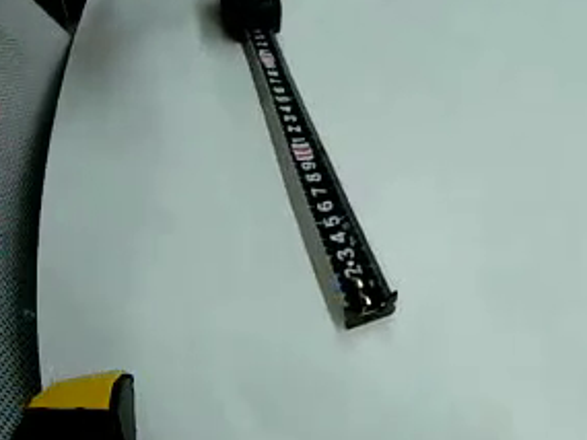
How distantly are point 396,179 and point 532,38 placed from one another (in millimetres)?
182

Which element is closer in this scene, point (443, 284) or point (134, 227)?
point (443, 284)

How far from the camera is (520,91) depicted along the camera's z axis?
0.253 meters

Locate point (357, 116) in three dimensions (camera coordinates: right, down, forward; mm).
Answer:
(38, -63, 257)

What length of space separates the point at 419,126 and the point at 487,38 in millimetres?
114

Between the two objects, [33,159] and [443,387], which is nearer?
[443,387]

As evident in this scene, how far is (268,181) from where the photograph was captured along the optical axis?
240 millimetres

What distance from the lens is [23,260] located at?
26.9cm

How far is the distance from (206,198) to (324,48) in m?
0.142

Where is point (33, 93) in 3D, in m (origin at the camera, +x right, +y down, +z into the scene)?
(-0.246, -0.104, 0.341)

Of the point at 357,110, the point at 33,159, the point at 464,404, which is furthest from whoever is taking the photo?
the point at 33,159

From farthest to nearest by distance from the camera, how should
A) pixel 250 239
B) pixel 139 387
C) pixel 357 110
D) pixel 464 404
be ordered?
pixel 357 110, pixel 250 239, pixel 139 387, pixel 464 404

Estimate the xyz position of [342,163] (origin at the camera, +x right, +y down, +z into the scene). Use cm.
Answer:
(2.7, -3.1, 24.0)

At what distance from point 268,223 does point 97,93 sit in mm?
188

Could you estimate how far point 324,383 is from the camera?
0.182 metres

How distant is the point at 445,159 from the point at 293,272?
106mm

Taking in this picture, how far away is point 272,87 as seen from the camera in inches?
10.63

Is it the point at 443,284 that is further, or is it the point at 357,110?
the point at 357,110

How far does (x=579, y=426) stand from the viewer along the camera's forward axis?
0.488ft

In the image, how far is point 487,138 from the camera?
9.29 inches

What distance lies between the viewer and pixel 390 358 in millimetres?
183

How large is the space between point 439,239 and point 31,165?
0.311m

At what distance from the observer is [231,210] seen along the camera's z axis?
0.769ft
